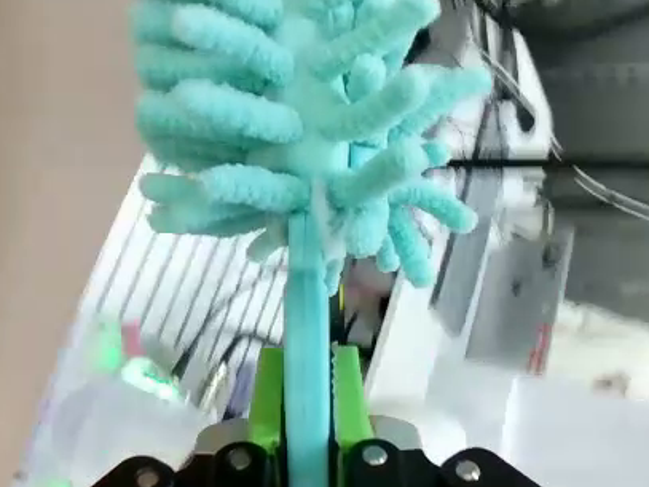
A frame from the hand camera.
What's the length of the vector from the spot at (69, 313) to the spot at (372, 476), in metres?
0.361 m
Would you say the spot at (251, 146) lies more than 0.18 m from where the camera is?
No
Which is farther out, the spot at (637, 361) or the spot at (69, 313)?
The spot at (637, 361)
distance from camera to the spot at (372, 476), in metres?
0.097 m
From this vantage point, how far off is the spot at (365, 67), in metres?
0.111 m
